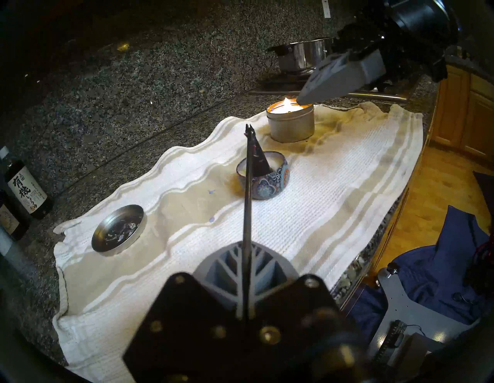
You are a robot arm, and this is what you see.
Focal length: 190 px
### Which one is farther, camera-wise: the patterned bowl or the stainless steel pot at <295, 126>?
stainless steel pot

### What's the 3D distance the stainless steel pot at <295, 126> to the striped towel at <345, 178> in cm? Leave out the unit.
12.7

